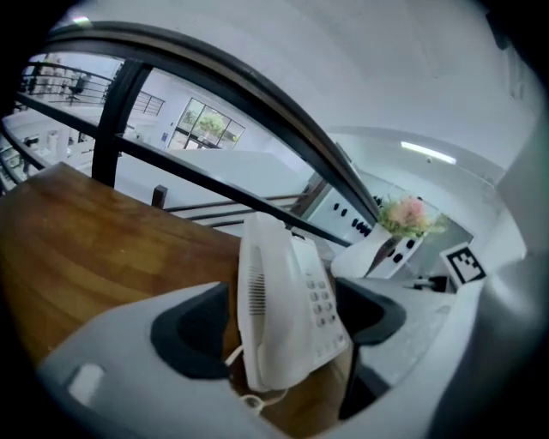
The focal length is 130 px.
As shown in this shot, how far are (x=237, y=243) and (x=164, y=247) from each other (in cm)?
14.8

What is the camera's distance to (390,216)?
29.2cm

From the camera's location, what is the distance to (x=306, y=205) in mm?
2682

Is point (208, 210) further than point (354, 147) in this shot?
No

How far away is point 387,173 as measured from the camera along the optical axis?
296.4 centimetres

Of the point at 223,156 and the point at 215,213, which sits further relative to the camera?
the point at 215,213

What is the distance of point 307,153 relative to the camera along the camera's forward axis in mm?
322

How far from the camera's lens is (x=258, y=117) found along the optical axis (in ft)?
0.793

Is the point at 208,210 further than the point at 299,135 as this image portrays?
Yes

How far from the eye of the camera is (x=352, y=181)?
0.416 m

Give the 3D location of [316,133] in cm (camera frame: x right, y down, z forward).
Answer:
(10.0, -21.9, 28.9)

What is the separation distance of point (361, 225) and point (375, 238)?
13.508 feet

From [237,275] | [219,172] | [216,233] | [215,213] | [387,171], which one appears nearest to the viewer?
[237,275]

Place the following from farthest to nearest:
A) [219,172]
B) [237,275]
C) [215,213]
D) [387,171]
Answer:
[387,171] → [215,213] → [219,172] → [237,275]

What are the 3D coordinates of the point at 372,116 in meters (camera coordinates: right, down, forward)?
(1.506, -1.633, 1.452)

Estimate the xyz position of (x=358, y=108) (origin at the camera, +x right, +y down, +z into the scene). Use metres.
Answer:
(1.477, -2.013, 1.694)

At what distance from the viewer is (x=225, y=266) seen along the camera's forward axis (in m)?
0.209

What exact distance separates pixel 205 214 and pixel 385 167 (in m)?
4.608

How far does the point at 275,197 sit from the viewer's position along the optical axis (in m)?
2.190

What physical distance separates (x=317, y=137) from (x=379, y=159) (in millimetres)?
4445

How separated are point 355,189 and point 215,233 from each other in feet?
1.613

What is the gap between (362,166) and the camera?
146.60 inches

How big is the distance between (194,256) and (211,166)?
5.002 feet
